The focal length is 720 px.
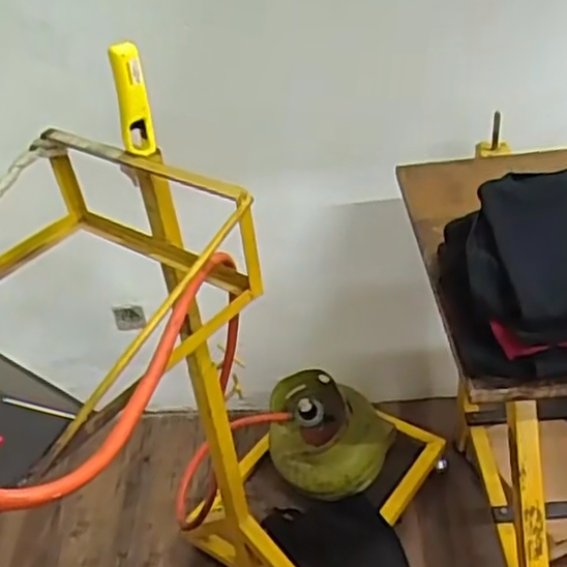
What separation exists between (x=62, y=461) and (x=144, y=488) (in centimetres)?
115.2

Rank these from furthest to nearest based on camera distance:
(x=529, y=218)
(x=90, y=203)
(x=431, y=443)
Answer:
(x=431, y=443)
(x=90, y=203)
(x=529, y=218)

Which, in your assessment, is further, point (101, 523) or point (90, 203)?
point (101, 523)

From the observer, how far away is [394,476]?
1.64 metres

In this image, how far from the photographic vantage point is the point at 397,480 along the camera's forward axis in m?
1.64

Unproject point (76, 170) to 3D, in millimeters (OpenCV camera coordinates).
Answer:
(-301, -163, 1071)

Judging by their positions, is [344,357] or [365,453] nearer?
[365,453]

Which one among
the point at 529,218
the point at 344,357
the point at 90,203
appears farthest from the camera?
the point at 344,357

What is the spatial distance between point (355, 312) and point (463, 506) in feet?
1.81

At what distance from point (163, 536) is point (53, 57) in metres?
1.12

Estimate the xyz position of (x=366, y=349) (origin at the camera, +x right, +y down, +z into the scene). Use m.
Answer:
(0.225, 0.179, 1.942)

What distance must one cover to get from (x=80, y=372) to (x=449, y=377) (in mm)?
1010

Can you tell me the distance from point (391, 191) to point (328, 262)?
0.24 m

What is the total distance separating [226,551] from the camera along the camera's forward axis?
1.59 meters

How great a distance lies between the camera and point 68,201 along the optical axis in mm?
1134

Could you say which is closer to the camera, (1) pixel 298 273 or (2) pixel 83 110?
(2) pixel 83 110

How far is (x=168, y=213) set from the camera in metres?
1.00

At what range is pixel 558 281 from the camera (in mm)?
947

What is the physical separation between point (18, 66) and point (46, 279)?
1.641 feet

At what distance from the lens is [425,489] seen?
1699mm

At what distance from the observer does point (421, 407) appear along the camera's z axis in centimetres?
195.6

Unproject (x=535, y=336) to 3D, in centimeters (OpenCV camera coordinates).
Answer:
(29.7, 6.3, 84.3)

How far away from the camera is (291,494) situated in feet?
5.49
